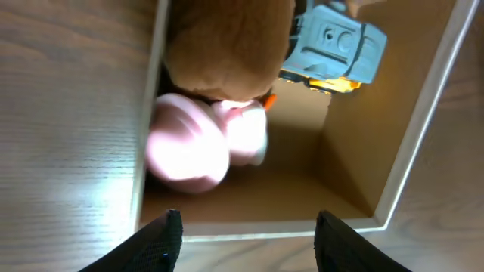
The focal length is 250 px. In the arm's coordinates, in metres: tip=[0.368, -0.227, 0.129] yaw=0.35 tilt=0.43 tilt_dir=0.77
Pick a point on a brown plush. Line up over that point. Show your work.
Brown plush: at (226, 45)
Spot straight below the gripper: (203, 165)
Error right in the picture ≈ 0.013 m
Error up in the picture ≈ 0.069 m
Picture right, in the arm's axes = (cos(yaw), sin(yaw)) = (cos(0.35), sin(0.35)) = (0.939, 0.343)
Picture up, in the arm's axes = (-sin(yaw), cos(yaw)) = (-0.343, 0.939)
Move = error right × picture right + error up × picture up = 0.013 × (0.939, 0.343) + 0.069 × (-0.343, 0.939) = (-0.011, 0.069) m
Target = tip + move = (0.368, -0.227) + (-0.011, 0.069) = (0.357, -0.158) m
Distance to move = √((-0.011)² + 0.069²) = 0.070 m
Lined up before moving (within 0.02 m)? 0.070 ≥ 0.02, so no
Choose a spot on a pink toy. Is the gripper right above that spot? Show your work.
Pink toy: at (201, 143)
Spot straight below the gripper: (203, 165)
Error right in the picture ≈ 0.000 m
Error up in the picture ≈ 0.014 m
Picture right, in the arm's axes = (cos(yaw), sin(yaw)) = (cos(0.35), sin(0.35)) = (0.939, 0.343)
Picture up, in the arm's axes = (-sin(yaw), cos(yaw)) = (-0.343, 0.939)
Move = error right × picture right + error up × picture up = 0.000 × (0.939, 0.343) + 0.014 × (-0.343, 0.939) = (-0.005, 0.013) m
Target = tip + move = (0.368, -0.227) + (-0.005, 0.013) = (0.363, -0.214) m
Distance to move = √((-0.005)² + 0.013²) = 0.014 m
Lined up (within 0.02 m)? 0.014 < 0.02, so yes
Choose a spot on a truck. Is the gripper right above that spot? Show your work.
Truck: at (332, 49)
Spot straight below the gripper: (203, 165)
Error right in the picture ≈ 0.092 m
Error up in the picture ≈ 0.070 m
Picture right, in the arm's axes = (cos(yaw), sin(yaw)) = (cos(0.35), sin(0.35)) = (0.939, 0.343)
Picture up, in the arm's axes = (-sin(yaw), cos(yaw)) = (-0.343, 0.939)
Move = error right × picture right + error up × picture up = 0.092 × (0.939, 0.343) + 0.070 × (-0.343, 0.939) = (0.062, 0.097) m
Target = tip + move = (0.368, -0.227) + (0.062, 0.097) = (0.430, -0.130) m
Distance to move = √(0.062² + 0.097²) = 0.115 m
Lined up (within 0.02 m)? 0.115 ≥ 0.02, so no
